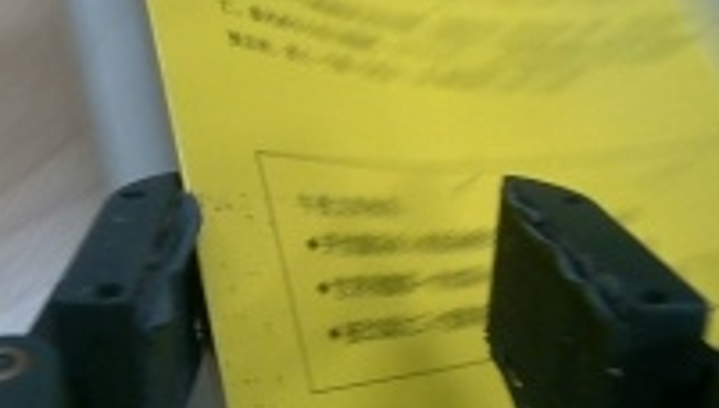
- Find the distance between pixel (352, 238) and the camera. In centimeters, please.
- Around 11.2 centimetres.
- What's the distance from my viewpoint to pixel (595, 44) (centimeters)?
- About 17.3 centimetres from the camera.
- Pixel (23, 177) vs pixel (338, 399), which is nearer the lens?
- The nearer one is pixel (338, 399).
